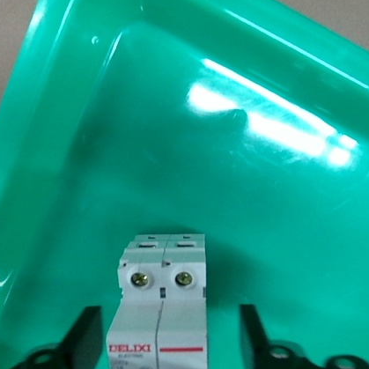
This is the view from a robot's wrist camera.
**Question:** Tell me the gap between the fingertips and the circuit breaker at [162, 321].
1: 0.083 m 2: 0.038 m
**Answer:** 2

